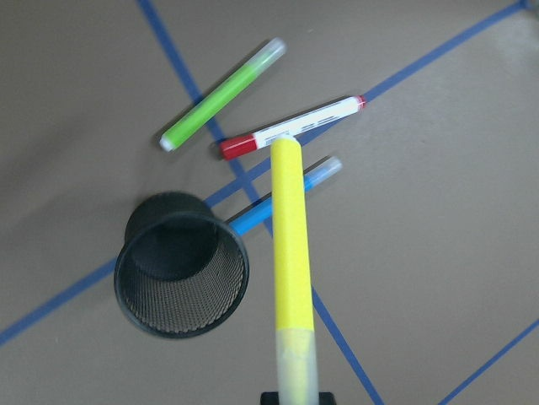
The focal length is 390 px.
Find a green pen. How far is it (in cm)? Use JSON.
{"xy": [251, 69], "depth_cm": 33.8}
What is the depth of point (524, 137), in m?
0.46
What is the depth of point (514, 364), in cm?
53.7
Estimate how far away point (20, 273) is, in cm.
32.0
